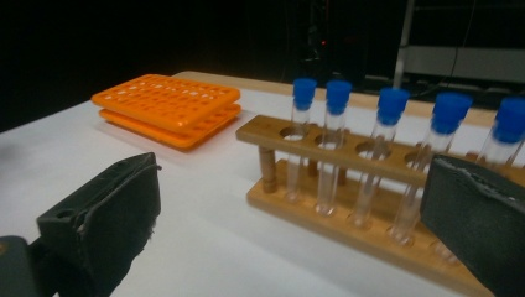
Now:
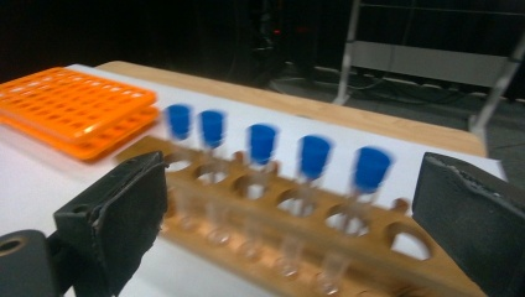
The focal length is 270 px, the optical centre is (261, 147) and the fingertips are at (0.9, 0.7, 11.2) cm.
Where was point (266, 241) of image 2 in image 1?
[374, 214]
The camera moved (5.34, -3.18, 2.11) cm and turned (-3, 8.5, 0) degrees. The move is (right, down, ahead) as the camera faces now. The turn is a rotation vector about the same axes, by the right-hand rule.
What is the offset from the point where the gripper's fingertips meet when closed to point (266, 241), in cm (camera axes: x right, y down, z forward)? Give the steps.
Match in image 1: (374, 214)
Lens distortion: small
Corrected for the turn = (374, 214) rotated by (3, -8.5, 0) degrees = (328, 196)
Shift in x = 328 - 266 = 62 px
Pixels from centre = 328 - 261 = 67 px
Depth = (focal length * move right - pixels from centre * move ahead) / shift = (270 * 5.34 - 67 * 2.11) / 62 = (1441.8 - 141.37) / 62 = 1300.43 / 62 = 21.0 cm
Right of the camera = (x - centre x) * depth / focal length = (266 - 261) * 21.0 / 270 = 0.4 cm
Down from the camera = (y - centre y) * depth / focal length = (241 - 147) * 21.0 / 270 = 7.3 cm
Offset = (right, down, depth) - fingertips = (0.4, 7.3, 21.0) - (0.9, 0.7, 11.2) = (-0.5, 6.6, 9.8) cm
Between the fingers? no
